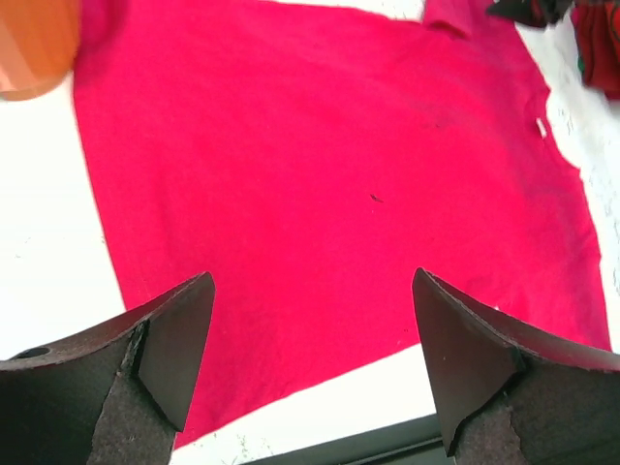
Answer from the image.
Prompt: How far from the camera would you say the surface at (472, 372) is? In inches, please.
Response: 3.7

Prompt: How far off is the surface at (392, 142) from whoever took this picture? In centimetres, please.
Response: 46.9

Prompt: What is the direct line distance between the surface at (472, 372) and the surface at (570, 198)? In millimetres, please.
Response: 598

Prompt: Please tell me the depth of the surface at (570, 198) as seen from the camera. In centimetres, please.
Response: 57.1

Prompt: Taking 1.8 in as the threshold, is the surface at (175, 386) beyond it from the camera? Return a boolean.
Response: true

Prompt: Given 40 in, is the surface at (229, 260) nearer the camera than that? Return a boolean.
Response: true

